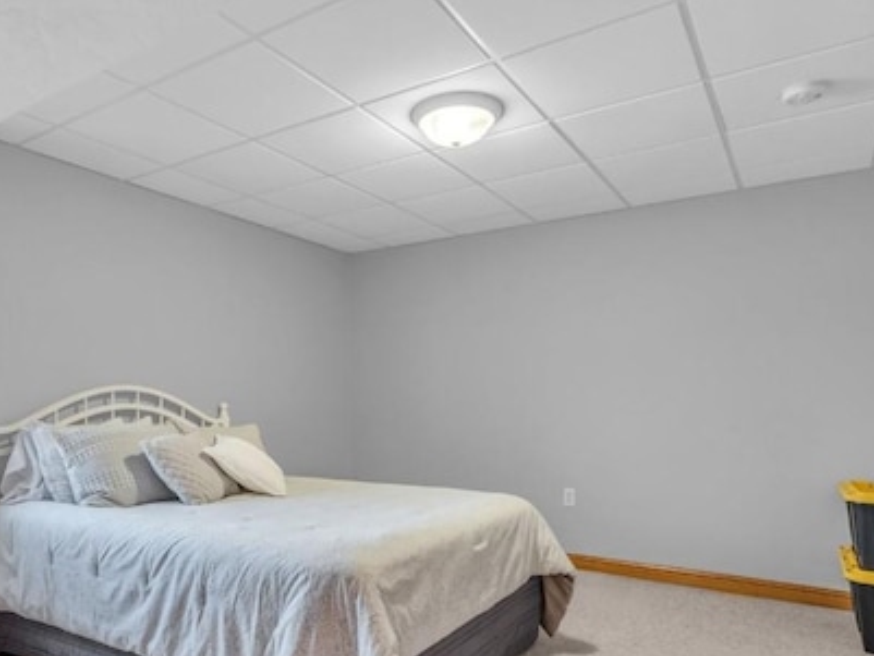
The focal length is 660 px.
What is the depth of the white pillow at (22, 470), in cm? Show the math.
Endpoints: (24, 429), (34, 501)
Actual span ~ 33.6 cm
Span in pixels = sqrt((34 - 24)**2 + (501 - 429)**2) = 73 px
Depth = focal length * actual span / span in pixels = 660 * 33.6 / 73 = 303.8 cm
